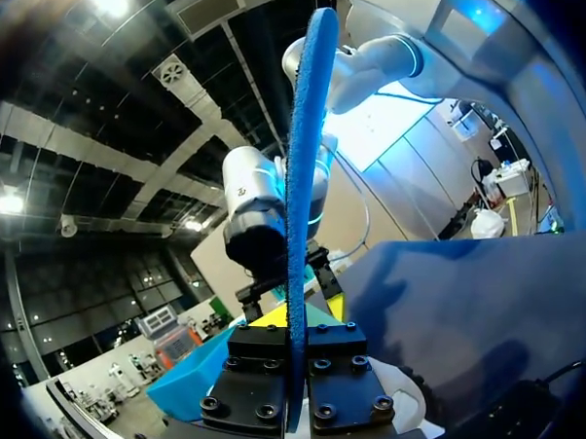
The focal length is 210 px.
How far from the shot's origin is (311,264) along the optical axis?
24.1cm

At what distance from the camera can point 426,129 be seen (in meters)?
2.020

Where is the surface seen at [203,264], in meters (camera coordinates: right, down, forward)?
(-1.208, 0.598, 2.558)

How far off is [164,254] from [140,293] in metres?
2.491

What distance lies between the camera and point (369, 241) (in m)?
2.036

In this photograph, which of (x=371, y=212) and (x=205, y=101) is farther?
(x=205, y=101)

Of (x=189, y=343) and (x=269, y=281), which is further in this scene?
(x=189, y=343)

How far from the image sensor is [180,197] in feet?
24.802

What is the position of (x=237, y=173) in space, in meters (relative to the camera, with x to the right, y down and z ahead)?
(-0.099, -0.081, 0.349)

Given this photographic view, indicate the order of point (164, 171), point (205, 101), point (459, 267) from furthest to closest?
point (164, 171) > point (205, 101) > point (459, 267)

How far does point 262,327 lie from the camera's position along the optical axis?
83 millimetres

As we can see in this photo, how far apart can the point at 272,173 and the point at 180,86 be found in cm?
564.4

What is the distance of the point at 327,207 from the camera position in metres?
2.136

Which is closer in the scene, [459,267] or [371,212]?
[459,267]

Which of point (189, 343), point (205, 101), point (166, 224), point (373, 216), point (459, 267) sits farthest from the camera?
point (166, 224)

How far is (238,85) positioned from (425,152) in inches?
217.16

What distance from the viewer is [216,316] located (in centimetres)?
729.1

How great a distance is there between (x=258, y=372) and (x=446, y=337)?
266 mm

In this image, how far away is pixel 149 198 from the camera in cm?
607.9

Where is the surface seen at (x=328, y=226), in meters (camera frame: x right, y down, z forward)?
(0.370, 0.071, 2.127)

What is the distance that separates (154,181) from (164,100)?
106.88 inches

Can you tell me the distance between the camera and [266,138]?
307.55 inches

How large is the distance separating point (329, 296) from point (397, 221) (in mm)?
2095
